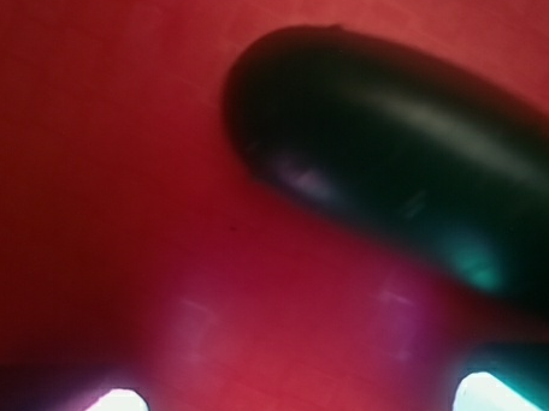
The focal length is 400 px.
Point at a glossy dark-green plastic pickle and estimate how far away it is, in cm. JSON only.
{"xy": [373, 131], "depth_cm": 5.5}
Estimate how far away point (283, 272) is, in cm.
6.9
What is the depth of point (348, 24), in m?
0.06
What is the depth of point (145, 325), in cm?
7.1
